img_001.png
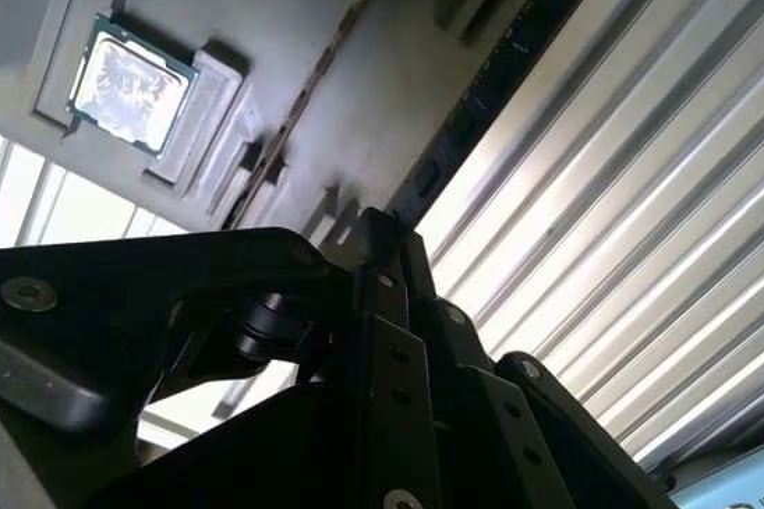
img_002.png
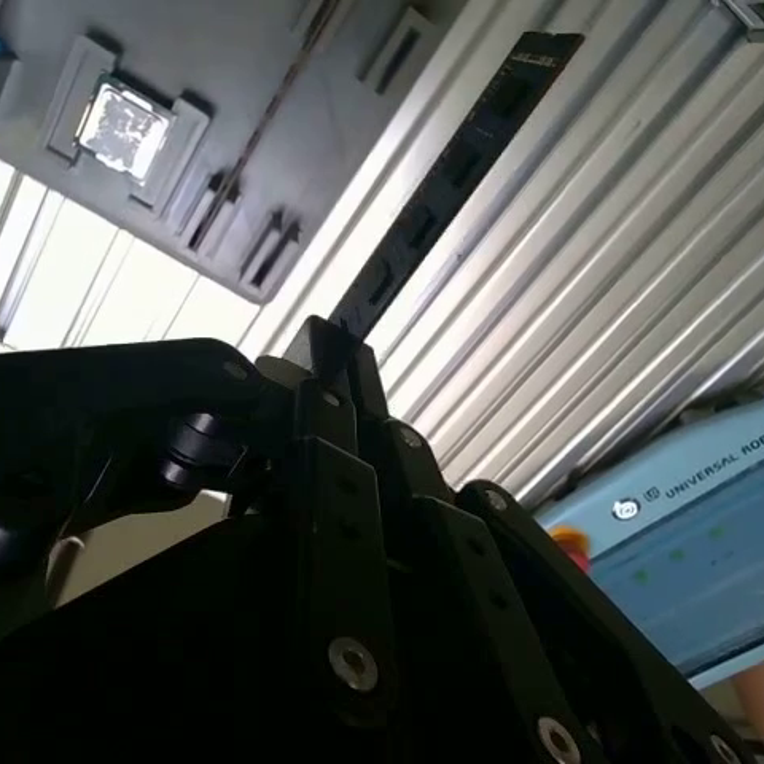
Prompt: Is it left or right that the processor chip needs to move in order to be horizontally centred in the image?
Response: right

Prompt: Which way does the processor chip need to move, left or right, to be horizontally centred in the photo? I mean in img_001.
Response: right

